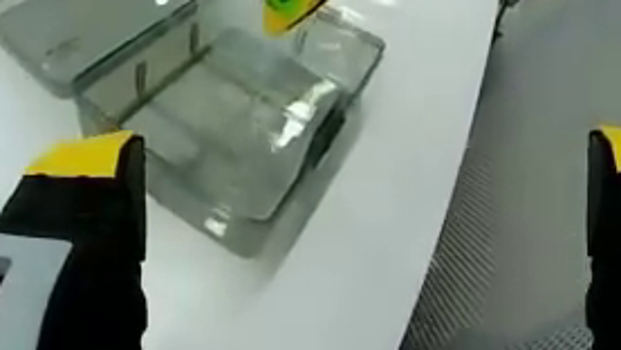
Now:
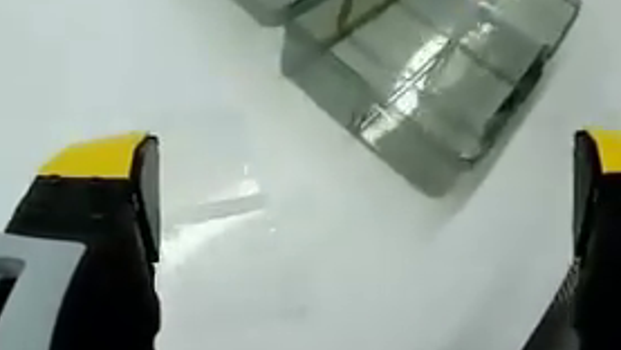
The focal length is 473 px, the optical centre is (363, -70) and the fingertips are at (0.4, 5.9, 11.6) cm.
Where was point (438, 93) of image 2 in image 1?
[243, 151]
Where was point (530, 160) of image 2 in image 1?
[347, 212]
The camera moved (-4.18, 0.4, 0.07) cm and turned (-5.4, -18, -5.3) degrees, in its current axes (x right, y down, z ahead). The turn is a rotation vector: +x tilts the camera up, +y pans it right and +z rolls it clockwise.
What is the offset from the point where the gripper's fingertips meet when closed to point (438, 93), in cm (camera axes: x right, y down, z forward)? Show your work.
In image 1: (243, 151)
Lens distortion: too large to triangulate
Depth by eye: about 25.7 cm
Right of the camera: about 4.3 cm
Down from the camera: about 9.3 cm
Offset = (right, down, depth) - fingertips = (4.3, 9.3, 25.7) - (0.4, 5.9, 11.6) = (3.9, 3.4, 14.1) cm
Between the fingers? no
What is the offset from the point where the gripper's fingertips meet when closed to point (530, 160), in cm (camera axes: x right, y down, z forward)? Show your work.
In image 1: (347, 212)
Lens distortion: too large to triangulate
Depth by eye: about 23.0 cm
Right of the camera: about 9.3 cm
Down from the camera: about 12.9 cm
Offset = (right, down, depth) - fingertips = (9.3, 12.9, 23.0) - (0.4, 5.9, 11.6) = (8.9, 7.0, 11.4) cm
Between the fingers? no
